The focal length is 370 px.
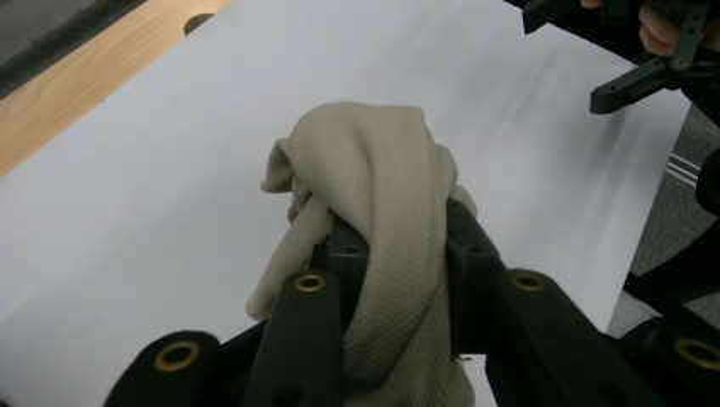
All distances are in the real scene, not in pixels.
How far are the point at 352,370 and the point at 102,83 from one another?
439 millimetres

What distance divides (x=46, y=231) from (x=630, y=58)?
25.85 inches

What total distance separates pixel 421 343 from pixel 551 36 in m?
0.482

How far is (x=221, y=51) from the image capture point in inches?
15.48

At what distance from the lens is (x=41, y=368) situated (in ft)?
0.870

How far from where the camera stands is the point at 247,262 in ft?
1.009

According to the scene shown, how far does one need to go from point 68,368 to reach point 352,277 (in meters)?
0.299

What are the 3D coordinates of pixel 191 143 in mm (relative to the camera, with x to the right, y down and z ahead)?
(-160, -57, 348)

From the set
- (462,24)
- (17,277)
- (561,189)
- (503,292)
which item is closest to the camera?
(503,292)

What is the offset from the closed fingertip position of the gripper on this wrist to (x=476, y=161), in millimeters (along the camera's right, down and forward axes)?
(105, -49, 251)

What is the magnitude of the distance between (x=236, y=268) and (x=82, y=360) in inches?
4.91

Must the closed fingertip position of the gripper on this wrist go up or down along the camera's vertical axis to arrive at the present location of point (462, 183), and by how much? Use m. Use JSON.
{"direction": "up", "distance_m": 0.026}

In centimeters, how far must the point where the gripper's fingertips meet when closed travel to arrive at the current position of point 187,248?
25.0

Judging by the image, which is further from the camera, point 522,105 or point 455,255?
point 522,105

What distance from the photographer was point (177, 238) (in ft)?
1.020

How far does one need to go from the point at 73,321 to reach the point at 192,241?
0.333 ft

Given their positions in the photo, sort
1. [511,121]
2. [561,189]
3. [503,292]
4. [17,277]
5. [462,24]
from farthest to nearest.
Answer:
[462,24]
[511,121]
[561,189]
[17,277]
[503,292]

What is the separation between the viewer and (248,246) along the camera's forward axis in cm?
31.3

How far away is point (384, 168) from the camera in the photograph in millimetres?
86

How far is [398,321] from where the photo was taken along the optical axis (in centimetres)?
7.9

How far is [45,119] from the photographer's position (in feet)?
1.193

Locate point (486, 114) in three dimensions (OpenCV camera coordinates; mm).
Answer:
(133, -95, 389)

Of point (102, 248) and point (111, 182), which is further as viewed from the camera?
point (111, 182)

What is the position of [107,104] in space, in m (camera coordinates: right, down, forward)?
(-0.245, -0.097, 0.355)

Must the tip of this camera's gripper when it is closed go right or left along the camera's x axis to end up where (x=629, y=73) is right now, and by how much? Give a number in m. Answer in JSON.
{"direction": "right", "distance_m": 0.163}

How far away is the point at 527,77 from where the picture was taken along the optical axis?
41.4 cm

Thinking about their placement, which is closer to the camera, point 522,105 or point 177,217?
point 177,217
